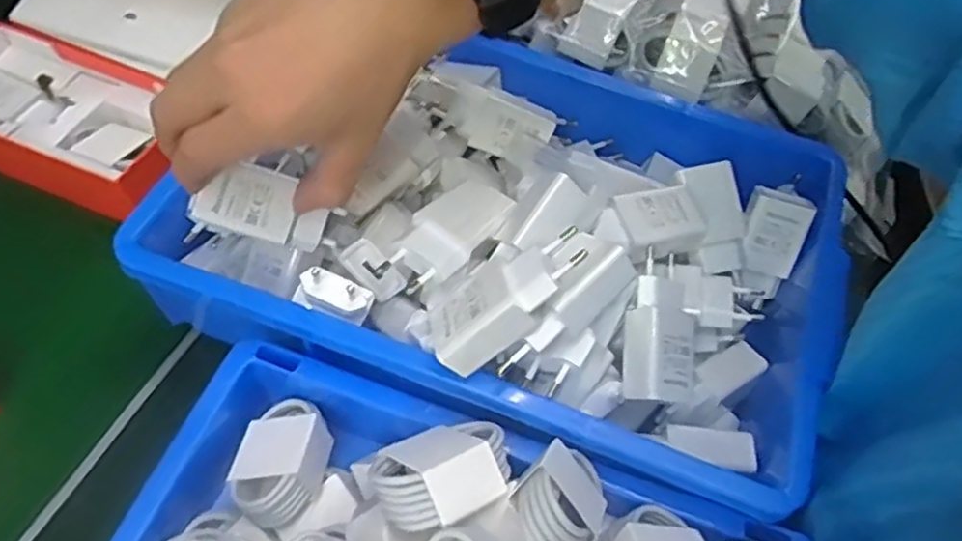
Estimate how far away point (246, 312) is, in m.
0.36
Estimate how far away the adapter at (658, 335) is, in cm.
38.1
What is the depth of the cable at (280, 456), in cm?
36.0
